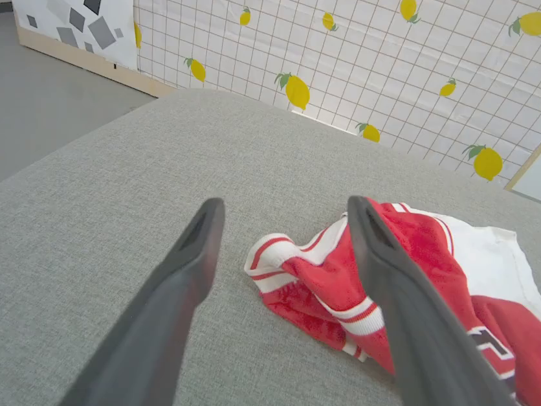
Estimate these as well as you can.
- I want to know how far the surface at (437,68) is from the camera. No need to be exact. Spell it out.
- seventy-eight centimetres
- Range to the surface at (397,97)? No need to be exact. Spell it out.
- eighty-five centimetres
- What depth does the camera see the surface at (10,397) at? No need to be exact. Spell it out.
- sixteen centimetres
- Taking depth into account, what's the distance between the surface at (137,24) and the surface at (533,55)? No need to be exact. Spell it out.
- one hundred eleven centimetres
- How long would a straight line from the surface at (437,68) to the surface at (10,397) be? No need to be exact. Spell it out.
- ninety-five centimetres
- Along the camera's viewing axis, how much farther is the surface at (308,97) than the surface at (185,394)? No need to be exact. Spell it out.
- seventy-six centimetres
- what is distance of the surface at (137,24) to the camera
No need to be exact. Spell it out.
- ninety-seven centimetres
